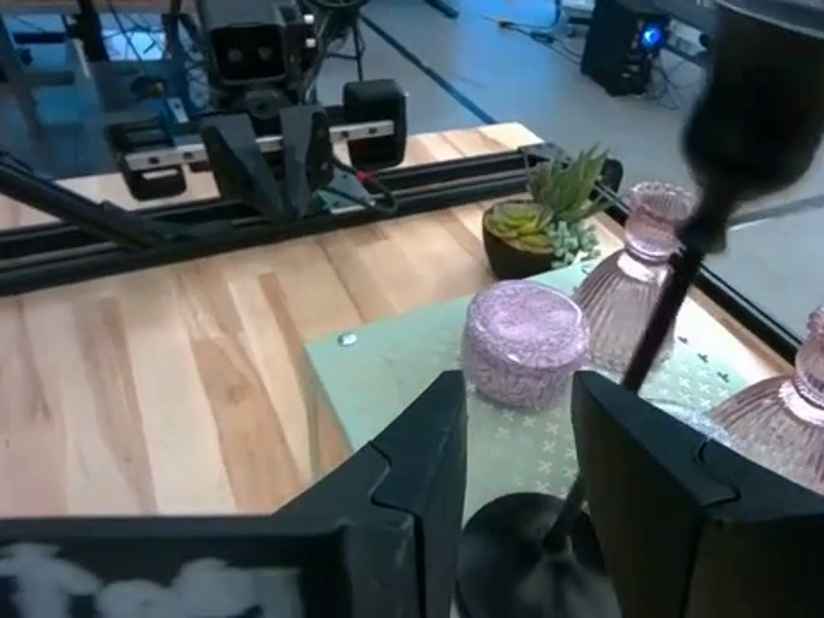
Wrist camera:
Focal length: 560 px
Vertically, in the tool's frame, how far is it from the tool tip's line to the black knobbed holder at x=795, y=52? 64 millimetres up
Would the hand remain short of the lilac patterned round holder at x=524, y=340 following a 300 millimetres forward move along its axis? no
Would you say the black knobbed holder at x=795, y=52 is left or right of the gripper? right
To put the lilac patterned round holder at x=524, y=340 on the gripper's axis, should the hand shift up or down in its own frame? down
